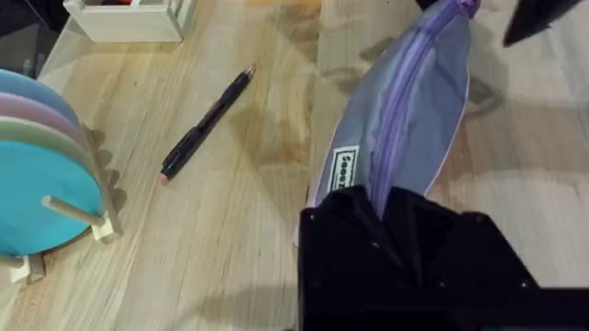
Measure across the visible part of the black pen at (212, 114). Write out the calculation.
Physical size: about 14.6 cm
Opposite edges: (160, 179), (251, 66)
Apparent size = sqrt((251 - 160)^2 + (179 - 66)^2) = 145 px
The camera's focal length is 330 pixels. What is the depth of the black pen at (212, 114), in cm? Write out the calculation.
Depth = focal length * physical size / apparent size = 330 * 14.6 / 145 = 33.2 cm
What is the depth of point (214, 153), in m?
0.311
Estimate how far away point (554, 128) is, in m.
0.287
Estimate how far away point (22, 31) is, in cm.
152.9
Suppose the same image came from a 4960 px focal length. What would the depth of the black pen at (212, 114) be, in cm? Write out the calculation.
Depth = focal length * physical size / apparent size = 4960 * 14.6 / 145 = 499.4 cm
